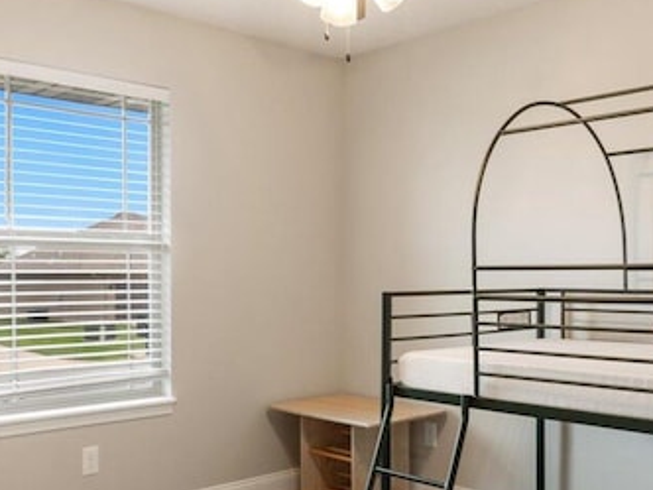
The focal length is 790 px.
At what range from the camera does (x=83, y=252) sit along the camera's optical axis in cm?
334

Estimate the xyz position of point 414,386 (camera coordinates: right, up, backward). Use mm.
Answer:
(293, -475, -2644)

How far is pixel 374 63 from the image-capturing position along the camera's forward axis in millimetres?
4147

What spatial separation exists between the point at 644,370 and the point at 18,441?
7.61 feet

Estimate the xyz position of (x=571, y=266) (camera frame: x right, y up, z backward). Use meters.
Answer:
(0.98, -0.09, -3.17)

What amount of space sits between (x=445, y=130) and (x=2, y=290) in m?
2.09

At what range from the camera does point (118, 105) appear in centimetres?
347

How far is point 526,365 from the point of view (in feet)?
7.65

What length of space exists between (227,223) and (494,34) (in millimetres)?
1505

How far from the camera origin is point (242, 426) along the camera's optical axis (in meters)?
3.82

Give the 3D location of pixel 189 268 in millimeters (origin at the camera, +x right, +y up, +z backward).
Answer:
(-624, -109, -3632)

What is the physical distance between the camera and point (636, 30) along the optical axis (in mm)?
3135

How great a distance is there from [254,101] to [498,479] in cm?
211

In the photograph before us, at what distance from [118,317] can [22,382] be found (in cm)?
48

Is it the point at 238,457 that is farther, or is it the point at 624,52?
the point at 238,457

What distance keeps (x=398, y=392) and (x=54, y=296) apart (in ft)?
4.93

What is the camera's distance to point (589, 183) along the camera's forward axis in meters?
3.25

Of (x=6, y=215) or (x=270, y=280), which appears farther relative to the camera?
(x=270, y=280)

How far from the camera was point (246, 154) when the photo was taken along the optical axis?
3.87 meters

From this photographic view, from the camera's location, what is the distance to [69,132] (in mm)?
3309
